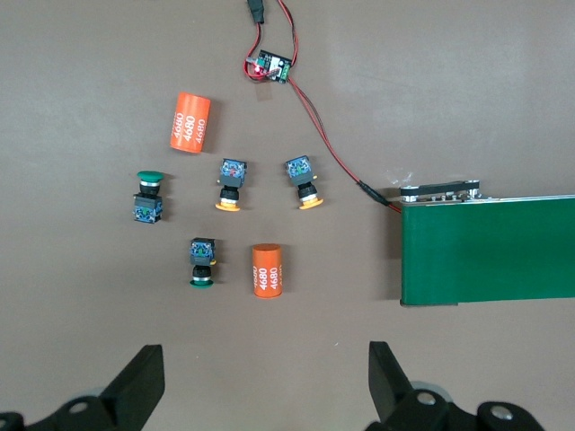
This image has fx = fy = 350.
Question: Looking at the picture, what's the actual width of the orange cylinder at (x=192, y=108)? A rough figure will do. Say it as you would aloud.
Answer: Two inches

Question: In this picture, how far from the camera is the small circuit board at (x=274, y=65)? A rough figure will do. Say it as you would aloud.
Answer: Twenty inches

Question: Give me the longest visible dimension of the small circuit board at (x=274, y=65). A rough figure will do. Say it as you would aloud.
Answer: Two inches

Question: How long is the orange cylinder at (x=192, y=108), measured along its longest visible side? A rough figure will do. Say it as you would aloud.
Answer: Three inches

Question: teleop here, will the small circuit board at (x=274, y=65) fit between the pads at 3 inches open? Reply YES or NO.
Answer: YES

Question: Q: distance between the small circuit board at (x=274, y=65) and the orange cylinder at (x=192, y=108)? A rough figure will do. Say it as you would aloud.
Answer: Five inches

